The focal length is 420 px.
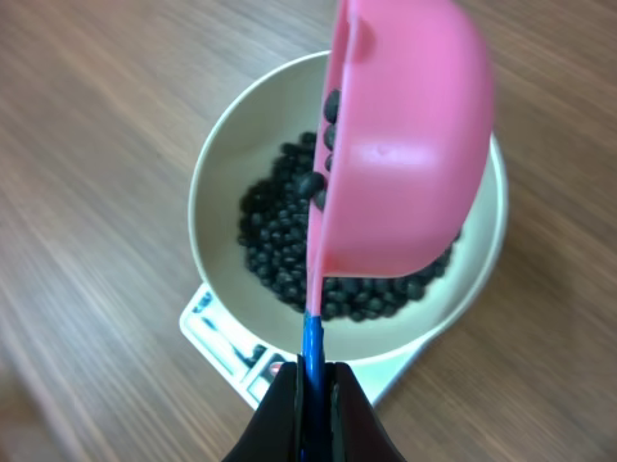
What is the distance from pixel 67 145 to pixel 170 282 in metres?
0.185

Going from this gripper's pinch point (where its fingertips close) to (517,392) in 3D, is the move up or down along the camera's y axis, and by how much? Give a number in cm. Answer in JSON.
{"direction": "down", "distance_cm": 7.1}

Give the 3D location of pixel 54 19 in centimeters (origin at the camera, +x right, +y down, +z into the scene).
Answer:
(-26.9, -22.5, 44.3)

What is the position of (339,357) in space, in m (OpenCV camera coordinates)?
(0.016, 0.064, 0.209)

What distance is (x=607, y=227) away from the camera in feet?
0.866

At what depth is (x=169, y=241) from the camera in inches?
14.31

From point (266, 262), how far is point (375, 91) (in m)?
0.203

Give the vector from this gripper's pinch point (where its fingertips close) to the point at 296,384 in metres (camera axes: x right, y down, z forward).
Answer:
(-0.004, -0.005, -0.015)

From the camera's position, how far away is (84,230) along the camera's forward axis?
1.294ft

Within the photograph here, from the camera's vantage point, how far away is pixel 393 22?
0.249ft

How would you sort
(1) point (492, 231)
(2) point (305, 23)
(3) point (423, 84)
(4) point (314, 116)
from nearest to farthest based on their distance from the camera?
(3) point (423, 84) → (1) point (492, 231) → (4) point (314, 116) → (2) point (305, 23)

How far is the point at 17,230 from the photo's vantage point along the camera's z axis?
1.381ft

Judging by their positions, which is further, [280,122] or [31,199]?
[31,199]

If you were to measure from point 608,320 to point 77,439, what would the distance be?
1.404 ft

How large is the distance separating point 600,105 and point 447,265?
6.24 inches

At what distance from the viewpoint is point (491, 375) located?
0.899 ft

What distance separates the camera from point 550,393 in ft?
0.860

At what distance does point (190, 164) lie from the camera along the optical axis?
0.366 meters

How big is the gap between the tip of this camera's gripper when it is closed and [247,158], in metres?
0.193

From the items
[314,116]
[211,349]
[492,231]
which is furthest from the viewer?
[211,349]

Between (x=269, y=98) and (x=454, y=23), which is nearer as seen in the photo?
(x=454, y=23)

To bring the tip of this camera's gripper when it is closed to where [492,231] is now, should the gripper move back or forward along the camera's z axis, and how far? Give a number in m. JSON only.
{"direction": "forward", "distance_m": 0.096}

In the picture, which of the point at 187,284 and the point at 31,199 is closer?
the point at 187,284

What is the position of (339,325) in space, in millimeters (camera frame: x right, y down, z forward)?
(20, 58, 256)

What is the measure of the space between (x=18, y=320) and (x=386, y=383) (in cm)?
35.8

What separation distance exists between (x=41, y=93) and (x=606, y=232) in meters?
0.521

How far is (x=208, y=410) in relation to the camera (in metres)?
0.332
